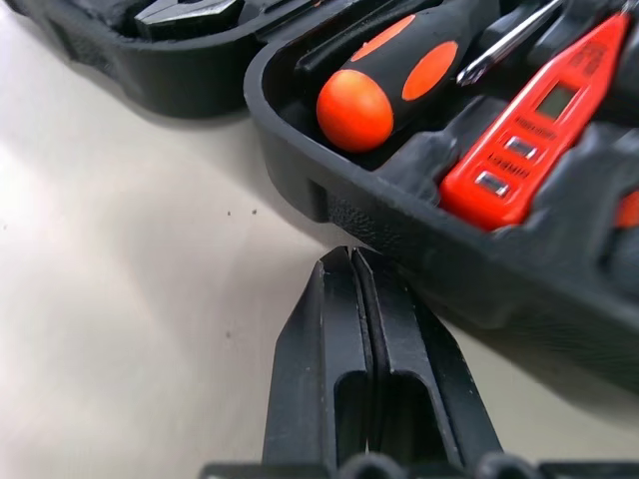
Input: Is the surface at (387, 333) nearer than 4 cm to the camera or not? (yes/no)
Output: no
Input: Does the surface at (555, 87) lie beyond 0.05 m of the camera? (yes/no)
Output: yes
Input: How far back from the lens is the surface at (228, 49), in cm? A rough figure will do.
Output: 11 cm
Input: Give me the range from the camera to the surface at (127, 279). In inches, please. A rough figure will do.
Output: 4 in
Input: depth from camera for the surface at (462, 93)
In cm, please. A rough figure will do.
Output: 12 cm
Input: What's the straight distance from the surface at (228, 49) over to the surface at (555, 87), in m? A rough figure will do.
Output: 0.09 m
